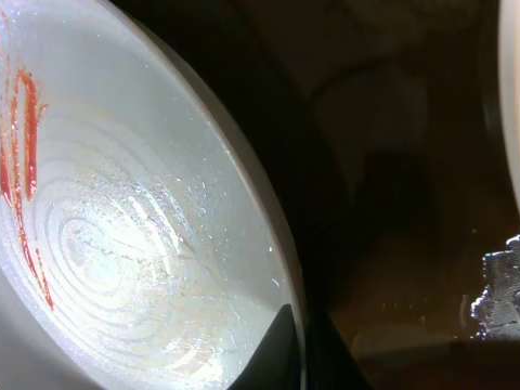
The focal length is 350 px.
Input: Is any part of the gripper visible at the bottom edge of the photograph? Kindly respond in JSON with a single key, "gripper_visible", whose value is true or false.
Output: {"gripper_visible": true}
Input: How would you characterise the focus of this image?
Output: Somewhat soft and blurry
Input: Distance, please: fingertips to the streaked plate at (121, 217). I need it in cm. Just the number.
Output: 6.8
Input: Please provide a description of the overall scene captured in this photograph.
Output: A white plate with red streaks and a wet-looking sheen lies on a dark brown, glossy surface. The edge of another pale object is visible at the right, above a shiny, light-coloured patch on the surface. The dark tips of a gripper appear at the bottom of the view.
